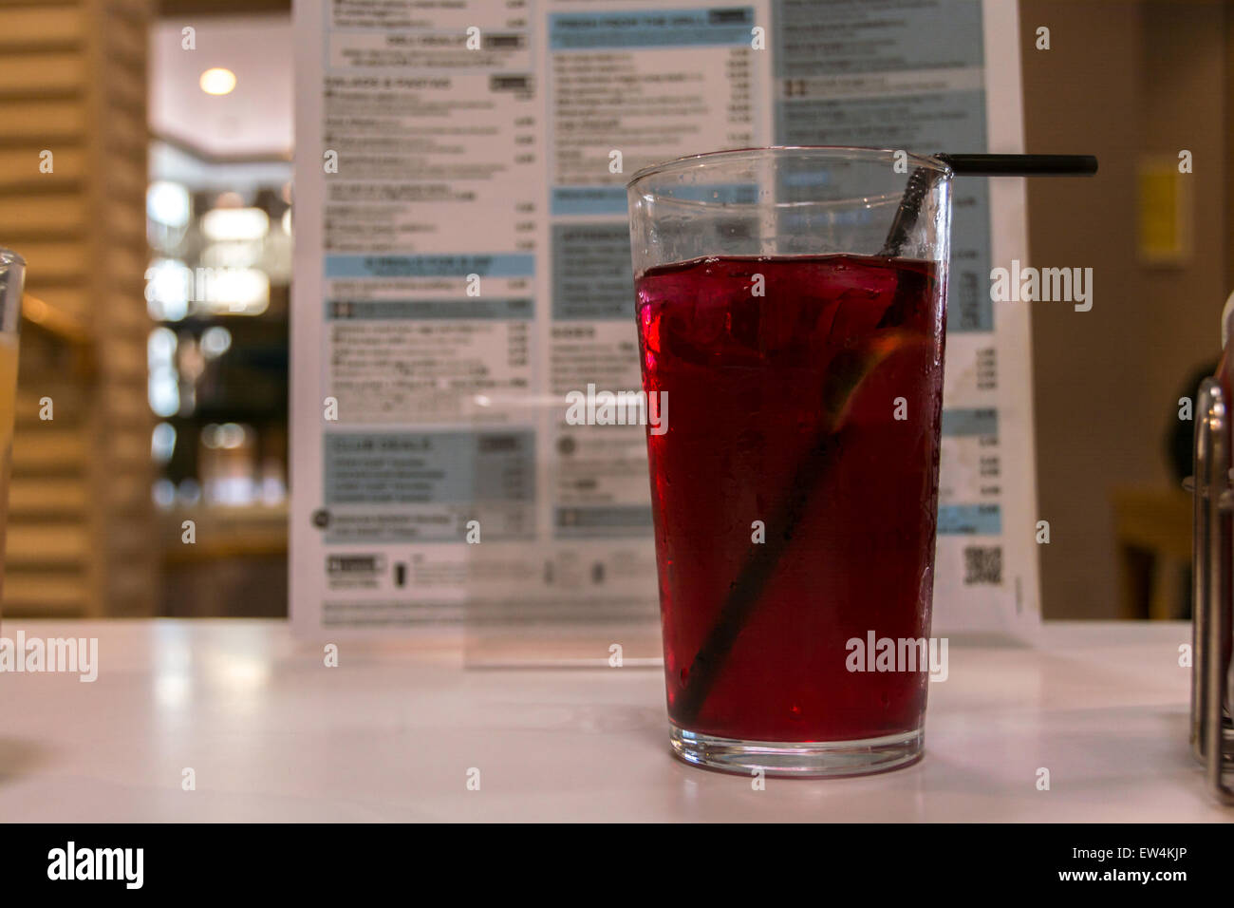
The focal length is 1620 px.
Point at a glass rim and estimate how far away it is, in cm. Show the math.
Pixel: (786, 152)
Edges: (630, 177), (949, 167)
Size in the image = sqrt((949 - 630)^2 + (177 - 167)^2) = 319 px
True size: about 7.9 cm
Depth = focal length * true size / size in the image = 1620 * 7.9 / 319 = 40.1 cm
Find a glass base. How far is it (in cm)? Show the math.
Pixel: (797, 755)
Edges: (674, 752), (921, 755)
Size in the image = sqrt((921 - 674)^2 + (755 - 752)^2) = 247 px
True size: about 6.0 cm
Depth = focal length * true size / size in the image = 1620 * 6.0 / 247 = 39.4 cm
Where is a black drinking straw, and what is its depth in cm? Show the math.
Pixel: (835, 406)
Edges: (678, 718), (999, 155)
Size in the image = sqrt((999 - 678)^2 + (718 - 155)^2) = 648 px
True size: about 15.8 cm
Depth = focal length * true size / size in the image = 1620 * 15.8 / 648 = 39.5 cm
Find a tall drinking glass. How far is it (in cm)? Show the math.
Pixel: (796, 450)
Edges: (791, 148), (796, 771)
Size in the image = sqrt((796 - 791)^2 + (771 - 148)^2) = 623 px
True size: about 15.2 cm
Depth = focal length * true size / size in the image = 1620 * 15.2 / 623 = 39.5 cm
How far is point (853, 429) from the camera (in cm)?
39.2
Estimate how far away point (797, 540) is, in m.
0.390
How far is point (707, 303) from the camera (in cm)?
39.8
